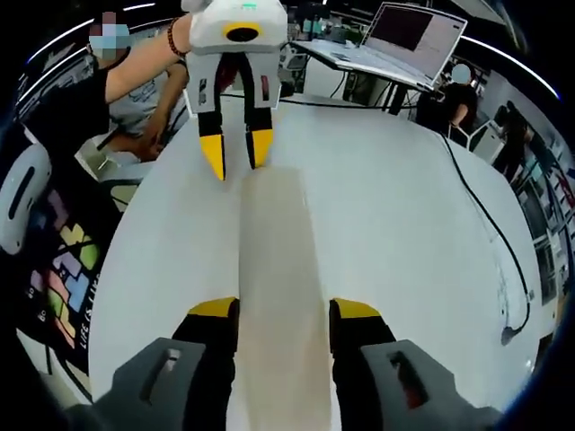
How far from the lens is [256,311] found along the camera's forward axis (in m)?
0.136

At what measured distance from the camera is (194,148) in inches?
9.51

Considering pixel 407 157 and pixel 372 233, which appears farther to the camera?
pixel 407 157

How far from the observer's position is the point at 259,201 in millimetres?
195

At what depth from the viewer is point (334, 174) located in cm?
22.6

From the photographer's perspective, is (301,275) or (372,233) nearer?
(301,275)

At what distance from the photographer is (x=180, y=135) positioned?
26.1cm

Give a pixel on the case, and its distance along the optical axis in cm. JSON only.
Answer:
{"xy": [273, 260], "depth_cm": 16.1}

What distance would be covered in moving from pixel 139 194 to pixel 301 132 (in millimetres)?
249

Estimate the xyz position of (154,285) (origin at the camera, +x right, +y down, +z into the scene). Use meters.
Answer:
(-0.123, 0.066, 0.137)

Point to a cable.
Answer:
[497, 231]

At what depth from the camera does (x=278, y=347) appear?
121 millimetres

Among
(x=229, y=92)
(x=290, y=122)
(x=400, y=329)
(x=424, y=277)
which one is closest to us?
(x=400, y=329)

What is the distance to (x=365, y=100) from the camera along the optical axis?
196.4 cm

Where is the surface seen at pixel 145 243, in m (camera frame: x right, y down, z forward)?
(-0.146, 0.031, 0.158)

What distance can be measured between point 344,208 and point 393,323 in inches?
5.15

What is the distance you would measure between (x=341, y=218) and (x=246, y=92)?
0.529 ft

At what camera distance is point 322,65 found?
4.405ft

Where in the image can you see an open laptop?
(410,40)

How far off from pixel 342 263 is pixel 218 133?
0.541 ft
